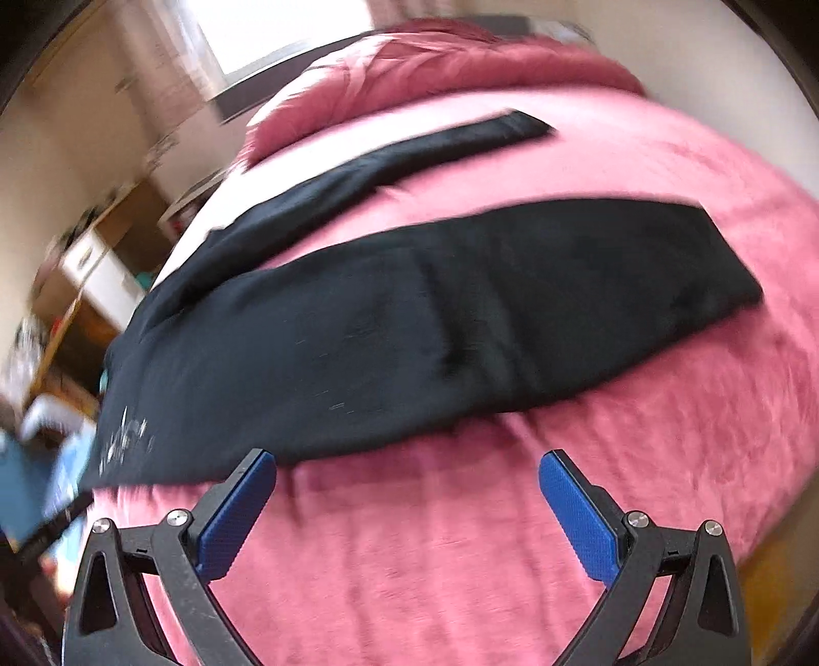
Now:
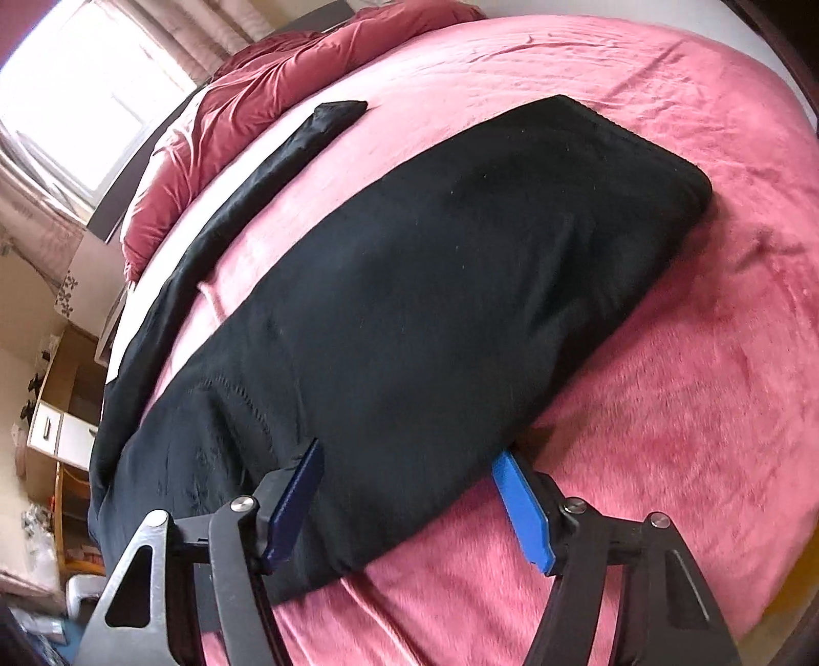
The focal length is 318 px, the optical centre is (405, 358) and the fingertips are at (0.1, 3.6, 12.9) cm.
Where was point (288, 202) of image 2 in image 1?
[487, 169]
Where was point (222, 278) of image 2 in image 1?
[414, 193]
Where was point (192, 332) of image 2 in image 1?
[368, 219]
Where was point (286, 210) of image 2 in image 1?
[485, 173]
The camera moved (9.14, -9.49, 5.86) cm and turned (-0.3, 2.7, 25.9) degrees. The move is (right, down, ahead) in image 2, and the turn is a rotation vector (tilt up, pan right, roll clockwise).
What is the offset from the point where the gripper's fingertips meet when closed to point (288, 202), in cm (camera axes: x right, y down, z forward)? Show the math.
Match in image 1: (487, 169)
Lens distortion: too large to triangulate
Depth ≈ 27.4 cm
Right of the camera ≈ -11.7 cm
Down from the camera ≈ -15.6 cm
From the fingertips = (right, down, depth) - fingertips = (-11.7, -15.6, 27.4) - (0.1, 3.6, 12.9) = (-11.8, -19.2, 14.5) cm
Between the fingers? no
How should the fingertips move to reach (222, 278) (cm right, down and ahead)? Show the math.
Match in image 1: (414, 193)
Lens distortion: too large to triangulate
Depth ≈ 27.1 cm
Right of the camera ≈ -18.2 cm
Down from the camera ≈ -7.9 cm
From the fingertips = (right, down, depth) - fingertips = (-18.2, -7.9, 27.1) - (0.1, 3.6, 12.9) = (-18.3, -11.5, 14.2) cm
Between the fingers? no
